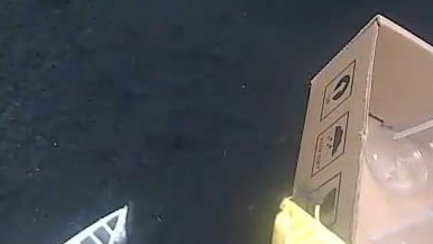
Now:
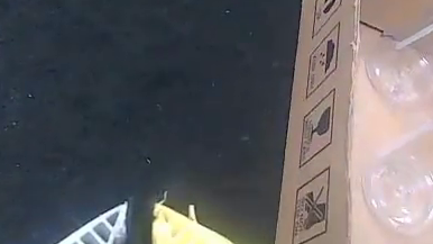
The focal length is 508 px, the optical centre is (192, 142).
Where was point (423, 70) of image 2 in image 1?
[416, 161]
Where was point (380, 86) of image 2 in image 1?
[377, 171]
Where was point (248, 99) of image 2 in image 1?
[255, 170]
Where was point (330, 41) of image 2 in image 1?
[338, 126]
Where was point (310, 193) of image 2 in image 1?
out of view
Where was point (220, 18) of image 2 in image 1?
[236, 91]
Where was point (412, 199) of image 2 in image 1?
out of view
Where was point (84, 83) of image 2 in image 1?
[106, 138]
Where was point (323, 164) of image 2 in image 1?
hidden
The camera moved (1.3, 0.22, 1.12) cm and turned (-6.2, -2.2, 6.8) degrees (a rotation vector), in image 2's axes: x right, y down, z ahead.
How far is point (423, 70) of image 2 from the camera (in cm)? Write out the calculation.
Same point in image 1: (416, 161)
Lens distortion: small
With the camera's turn undone = (416, 161) rotated by (6.2, 2.2, -6.8) degrees = (438, 77)
Disparity in x = 438 - 423 = 15 px
Pixels from centre = 438 - 192 = 246 px
Depth = (focal length × move right - pixels from centre × move ahead) / disparity = (508 × 1.3 - 246 × 1.12) / 15 = (660.4 - 275.52) / 15 = 384.88 / 15 = 25.7 cm
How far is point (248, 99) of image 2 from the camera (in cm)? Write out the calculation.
Same point in image 1: (255, 170)
Lens distortion: small
With the camera's turn undone = (255, 170) rotated by (6.2, 2.2, -6.8) degrees = (275, 106)
Disparity in x = 275 - 248 = 27 px
Pixels from centre = 275 - 192 = 83 px
Depth = (focal length × move right - pixels from centre × move ahead) / disparity = (508 × 1.3 - 83 × 1.12) / 27 = (660.4 - 92.96) / 27 = 567.44 / 27 = 21.0 cm
